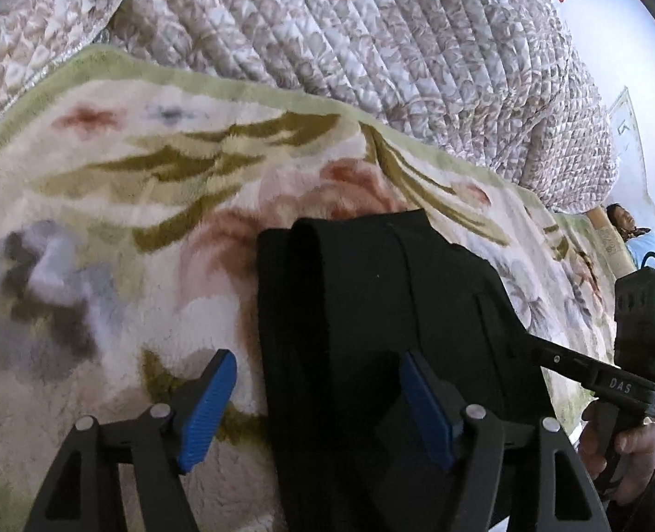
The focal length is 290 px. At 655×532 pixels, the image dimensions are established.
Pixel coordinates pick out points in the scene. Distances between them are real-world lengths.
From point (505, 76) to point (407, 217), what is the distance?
1.183 ft

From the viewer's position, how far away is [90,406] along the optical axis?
0.064 meters

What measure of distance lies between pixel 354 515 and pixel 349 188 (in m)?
0.190

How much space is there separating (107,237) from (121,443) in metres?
0.095

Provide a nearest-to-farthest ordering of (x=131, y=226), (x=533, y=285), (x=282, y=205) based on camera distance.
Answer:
(x=131, y=226) → (x=282, y=205) → (x=533, y=285)

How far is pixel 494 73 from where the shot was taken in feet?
0.973

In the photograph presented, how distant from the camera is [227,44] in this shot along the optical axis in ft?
0.785

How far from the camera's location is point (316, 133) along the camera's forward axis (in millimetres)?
235

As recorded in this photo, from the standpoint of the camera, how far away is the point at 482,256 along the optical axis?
0.819ft

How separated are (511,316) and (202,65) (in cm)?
40.8

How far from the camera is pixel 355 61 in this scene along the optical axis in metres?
0.298

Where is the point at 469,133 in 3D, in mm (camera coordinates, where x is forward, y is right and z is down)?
(416, 252, -235)

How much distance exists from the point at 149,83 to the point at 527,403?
406mm

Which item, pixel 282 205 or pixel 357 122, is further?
pixel 357 122

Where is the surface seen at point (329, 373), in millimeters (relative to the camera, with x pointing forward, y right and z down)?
(100, 1, 40)

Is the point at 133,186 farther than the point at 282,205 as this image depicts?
No

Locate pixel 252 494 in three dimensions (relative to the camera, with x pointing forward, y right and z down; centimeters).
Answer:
(7.3, -2.6, 8.0)

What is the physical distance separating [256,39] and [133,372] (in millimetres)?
349

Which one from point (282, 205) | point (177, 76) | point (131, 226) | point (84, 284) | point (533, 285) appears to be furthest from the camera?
point (533, 285)

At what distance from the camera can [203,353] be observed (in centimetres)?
10.2

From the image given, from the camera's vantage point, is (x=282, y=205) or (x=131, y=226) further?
(x=282, y=205)

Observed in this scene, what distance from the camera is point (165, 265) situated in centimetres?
11.6

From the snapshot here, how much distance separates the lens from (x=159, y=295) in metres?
0.107
